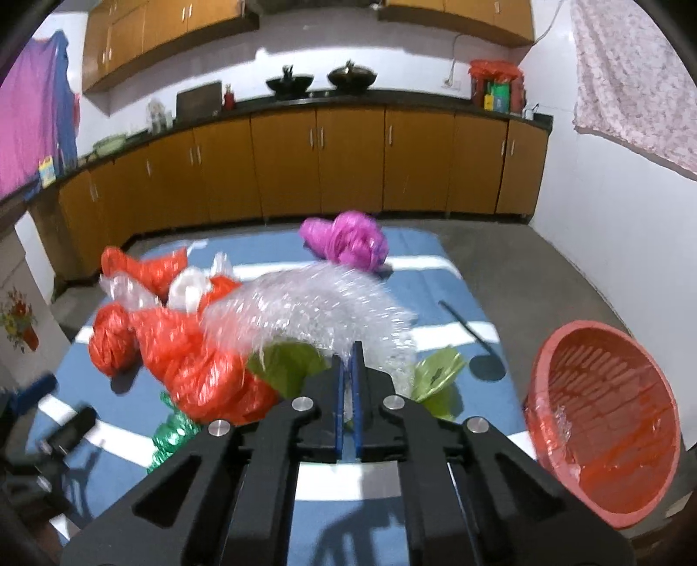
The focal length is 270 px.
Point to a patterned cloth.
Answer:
(632,78)

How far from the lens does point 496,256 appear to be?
1.34 m

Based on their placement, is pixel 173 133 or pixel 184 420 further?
pixel 173 133

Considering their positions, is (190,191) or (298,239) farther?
(190,191)

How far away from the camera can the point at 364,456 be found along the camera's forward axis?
65mm

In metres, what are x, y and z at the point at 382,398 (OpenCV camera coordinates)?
(0.012, 0.039, 0.085)

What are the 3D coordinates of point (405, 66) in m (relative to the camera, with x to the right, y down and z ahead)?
(0.419, -1.607, 1.475)

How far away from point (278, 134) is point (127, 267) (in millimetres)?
1368

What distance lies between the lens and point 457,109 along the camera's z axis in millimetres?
1231

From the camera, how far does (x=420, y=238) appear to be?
1.391 feet

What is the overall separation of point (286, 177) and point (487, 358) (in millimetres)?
1529

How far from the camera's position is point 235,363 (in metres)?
0.16

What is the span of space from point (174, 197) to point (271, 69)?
3.831ft

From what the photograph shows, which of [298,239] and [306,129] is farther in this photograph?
[306,129]

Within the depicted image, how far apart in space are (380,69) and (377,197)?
1.05m

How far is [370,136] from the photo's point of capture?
1351 mm

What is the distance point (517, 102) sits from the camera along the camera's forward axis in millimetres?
1344

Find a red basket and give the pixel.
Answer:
[606, 418]

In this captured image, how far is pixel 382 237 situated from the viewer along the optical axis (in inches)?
12.64

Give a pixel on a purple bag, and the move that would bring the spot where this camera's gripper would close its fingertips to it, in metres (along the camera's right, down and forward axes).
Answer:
[349,239], offset (-0.001, -0.090, 0.189)
